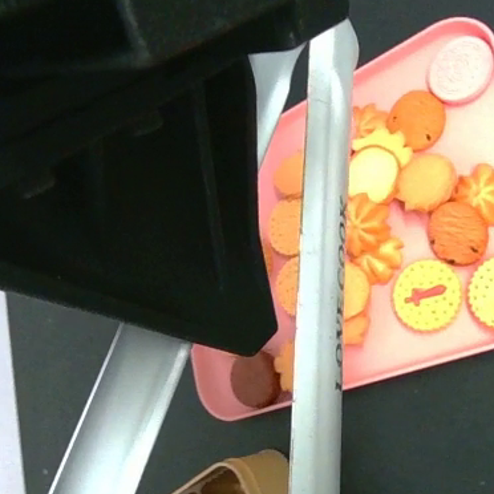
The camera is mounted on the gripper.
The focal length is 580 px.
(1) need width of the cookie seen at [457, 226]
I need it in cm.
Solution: About 3.9 centimeters
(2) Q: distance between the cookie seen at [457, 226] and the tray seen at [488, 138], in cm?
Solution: About 6.2 centimeters
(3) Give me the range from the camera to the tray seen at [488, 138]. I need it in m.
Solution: About 0.374 meters
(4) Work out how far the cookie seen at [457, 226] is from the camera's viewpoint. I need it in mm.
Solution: About 368 millimeters
